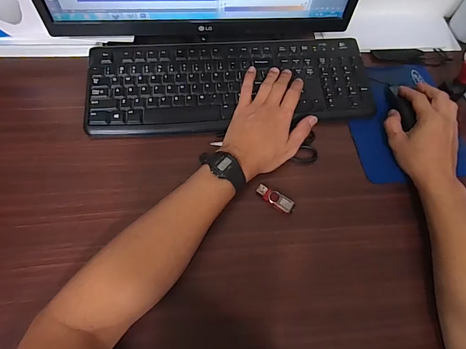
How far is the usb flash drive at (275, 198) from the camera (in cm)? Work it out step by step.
Opposite edges: (256, 187), (293, 210)
Physical span ≈ 5.7 cm
Span in the image = √((293 - 256)² + (210 - 187)²) = 44 px
Focal length ≈ 320 px
Depth = focal length × physical span / span in the image = 320 × 5.7 / 44 = 41.5 cm
